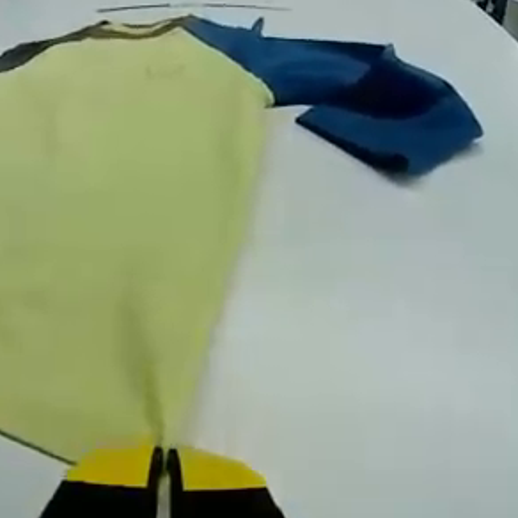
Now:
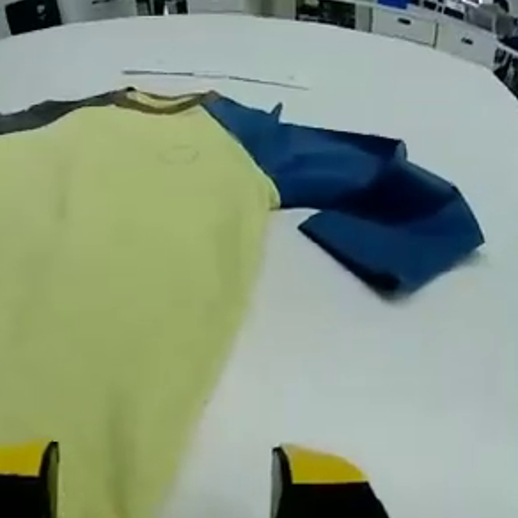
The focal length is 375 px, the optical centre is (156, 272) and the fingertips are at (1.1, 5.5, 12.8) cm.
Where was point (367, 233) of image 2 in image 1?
[366, 124]
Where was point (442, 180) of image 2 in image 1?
[434, 76]
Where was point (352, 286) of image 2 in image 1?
[357, 170]
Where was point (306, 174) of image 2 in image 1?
[296, 76]
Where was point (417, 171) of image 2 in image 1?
[408, 68]
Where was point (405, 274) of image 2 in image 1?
[411, 156]
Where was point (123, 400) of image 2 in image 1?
[136, 300]
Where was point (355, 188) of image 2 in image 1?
[348, 86]
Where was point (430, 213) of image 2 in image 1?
[426, 107]
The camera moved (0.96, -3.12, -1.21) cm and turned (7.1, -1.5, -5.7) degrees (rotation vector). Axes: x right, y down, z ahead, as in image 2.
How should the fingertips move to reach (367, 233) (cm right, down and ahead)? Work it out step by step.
In image 1: (366, 124)
Lens distortion: too large to triangulate
Estimated depth ≈ 22.6 cm
Right of the camera ≈ 14.4 cm
Down from the camera ≈ -2.7 cm
Offset = (right, down, depth) − fingertips = (14.4, -2.7, 22.6) − (1.1, 5.5, 12.8) = (13.3, -8.2, 9.8) cm
Is that point where the fingertips would close? no
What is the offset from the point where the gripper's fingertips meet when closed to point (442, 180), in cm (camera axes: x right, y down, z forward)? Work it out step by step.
In image 1: (434, 76)
Lens distortion: too large to triangulate
Estimated depth ≈ 22.1 cm
Right of the camera ≈ 22.2 cm
Down from the camera ≈ -7.2 cm
Offset = (right, down, depth) − fingertips = (22.2, -7.2, 22.1) − (1.1, 5.5, 12.8) = (21.1, -12.7, 9.3) cm
Is that point where the fingertips would close? no
